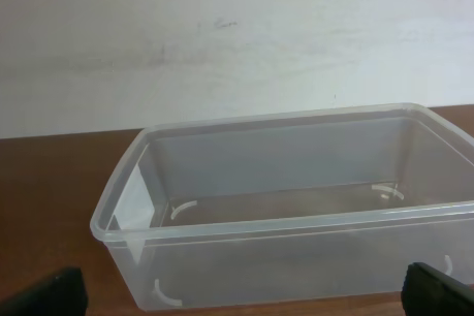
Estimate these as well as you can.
> Moving forward 100 millimeters along where it's aimed, does the hand stay short of the container seen at x=281, y=208?
yes
> left or right for the container seen at x=281, y=208
right
